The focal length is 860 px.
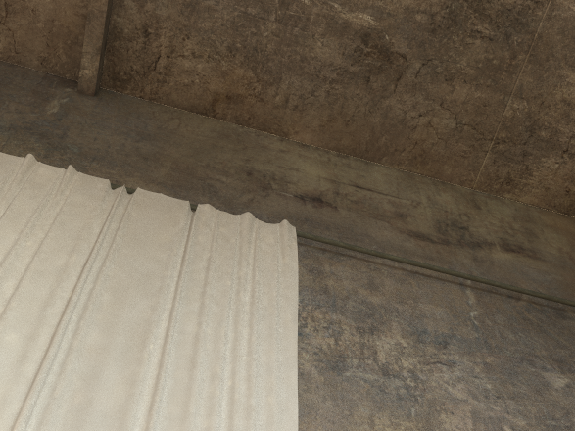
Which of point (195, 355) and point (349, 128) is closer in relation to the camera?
point (195, 355)

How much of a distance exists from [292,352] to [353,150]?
5058 mm

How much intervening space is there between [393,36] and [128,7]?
9.81 ft

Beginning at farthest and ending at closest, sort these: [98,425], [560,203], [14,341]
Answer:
[560,203], [14,341], [98,425]

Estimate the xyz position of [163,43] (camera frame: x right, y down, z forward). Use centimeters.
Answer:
(-141, -192, 1038)

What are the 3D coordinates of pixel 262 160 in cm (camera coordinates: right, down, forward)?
(-28, -60, 992)

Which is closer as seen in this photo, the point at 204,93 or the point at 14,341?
the point at 14,341

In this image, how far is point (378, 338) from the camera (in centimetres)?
699

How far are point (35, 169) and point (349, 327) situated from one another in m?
3.04

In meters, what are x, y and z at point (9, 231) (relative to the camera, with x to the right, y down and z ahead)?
(-2.09, 0.13, 6.62)

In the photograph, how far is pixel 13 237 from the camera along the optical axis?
6.58 metres

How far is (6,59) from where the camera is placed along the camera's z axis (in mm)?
10472

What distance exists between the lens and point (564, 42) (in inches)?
406

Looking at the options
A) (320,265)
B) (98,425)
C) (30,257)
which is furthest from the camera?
(320,265)

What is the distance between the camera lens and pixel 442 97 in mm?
10596

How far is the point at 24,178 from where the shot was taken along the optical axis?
7.54 metres

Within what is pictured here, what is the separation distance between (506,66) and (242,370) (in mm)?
6154

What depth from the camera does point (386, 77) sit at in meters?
10.5

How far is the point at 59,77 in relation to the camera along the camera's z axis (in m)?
10.5

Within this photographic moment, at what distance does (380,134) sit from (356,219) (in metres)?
1.99

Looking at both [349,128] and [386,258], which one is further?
[349,128]

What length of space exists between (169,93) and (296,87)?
1.49 metres

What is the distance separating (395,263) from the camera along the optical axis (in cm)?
840
